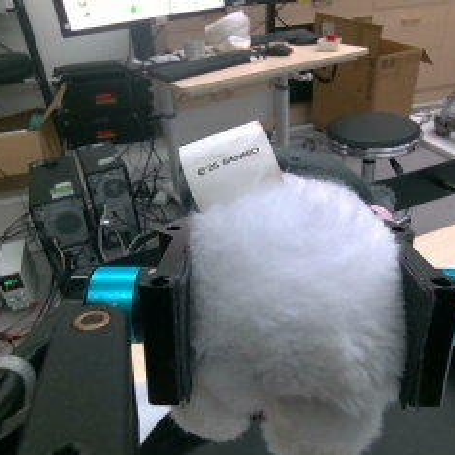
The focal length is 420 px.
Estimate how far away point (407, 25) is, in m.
2.683
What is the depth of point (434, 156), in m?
2.244
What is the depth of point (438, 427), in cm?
31.9
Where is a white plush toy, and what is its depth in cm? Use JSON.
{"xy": [287, 310], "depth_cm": 7.7}
